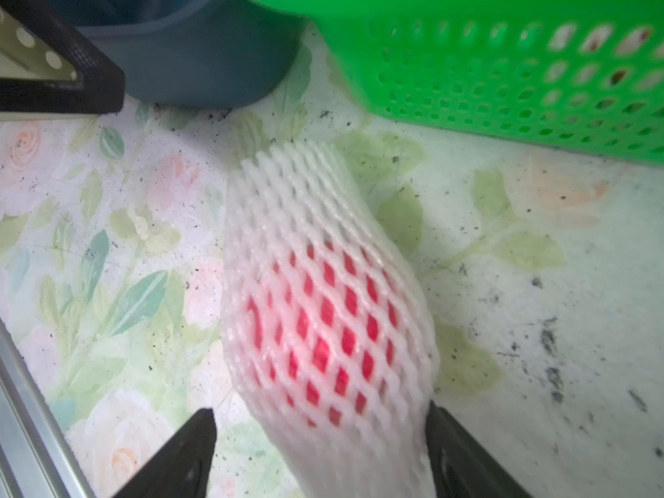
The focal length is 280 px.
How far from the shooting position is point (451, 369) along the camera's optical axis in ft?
0.415

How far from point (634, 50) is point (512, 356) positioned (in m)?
0.102

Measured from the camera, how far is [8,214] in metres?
0.221

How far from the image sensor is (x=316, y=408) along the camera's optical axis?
0.078 metres

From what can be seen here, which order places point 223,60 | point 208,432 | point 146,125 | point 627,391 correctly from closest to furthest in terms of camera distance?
point 208,432
point 627,391
point 223,60
point 146,125

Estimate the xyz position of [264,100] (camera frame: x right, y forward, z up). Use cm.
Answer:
(-4.4, 18.1, 8.9)

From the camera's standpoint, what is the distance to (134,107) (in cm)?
21.0

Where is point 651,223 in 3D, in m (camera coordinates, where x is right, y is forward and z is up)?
(0.133, 0.122, 0.010)

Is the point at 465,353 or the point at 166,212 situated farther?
the point at 166,212

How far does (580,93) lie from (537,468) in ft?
0.428

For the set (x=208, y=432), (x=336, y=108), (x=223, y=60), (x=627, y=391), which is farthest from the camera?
(x=336, y=108)

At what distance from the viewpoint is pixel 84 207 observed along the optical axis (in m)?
0.201

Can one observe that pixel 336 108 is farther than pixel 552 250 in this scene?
Yes

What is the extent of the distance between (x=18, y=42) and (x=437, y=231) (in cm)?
26.6

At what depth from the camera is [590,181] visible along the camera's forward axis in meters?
0.130

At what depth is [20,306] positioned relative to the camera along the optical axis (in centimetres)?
19.7

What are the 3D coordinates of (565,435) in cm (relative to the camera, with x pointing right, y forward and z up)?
(9.4, 11.3, -7.0)

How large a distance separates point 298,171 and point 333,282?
46 mm

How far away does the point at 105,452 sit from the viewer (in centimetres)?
15.7

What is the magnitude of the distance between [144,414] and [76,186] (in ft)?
0.552

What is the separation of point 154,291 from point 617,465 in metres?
0.237

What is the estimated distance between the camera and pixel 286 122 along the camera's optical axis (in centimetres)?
17.4

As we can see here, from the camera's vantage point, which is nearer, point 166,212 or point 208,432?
point 208,432
